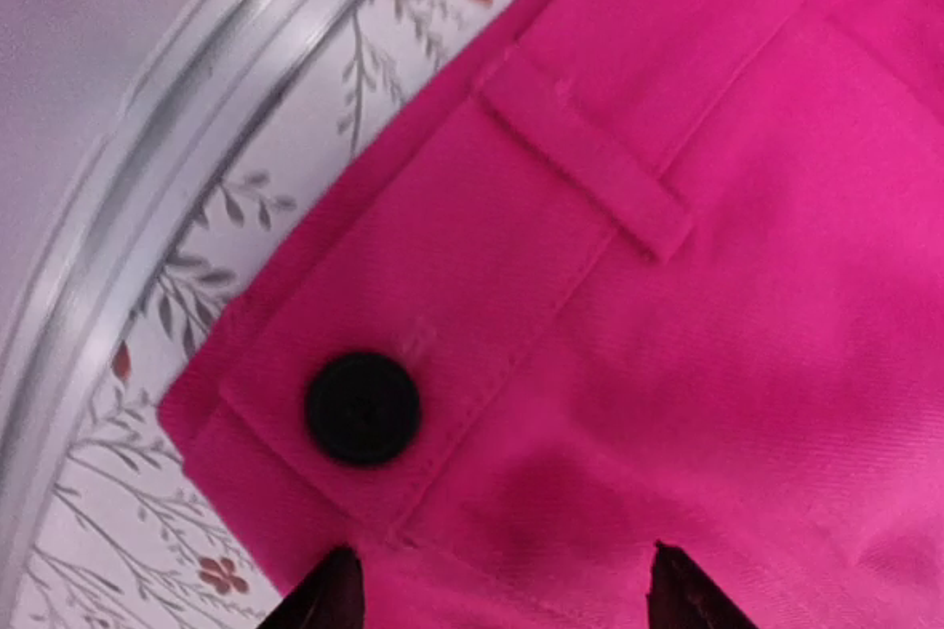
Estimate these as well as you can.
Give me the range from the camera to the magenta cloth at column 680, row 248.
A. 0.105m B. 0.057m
A
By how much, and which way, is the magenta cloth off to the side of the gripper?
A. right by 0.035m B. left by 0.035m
A
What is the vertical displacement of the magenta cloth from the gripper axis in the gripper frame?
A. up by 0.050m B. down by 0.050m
A
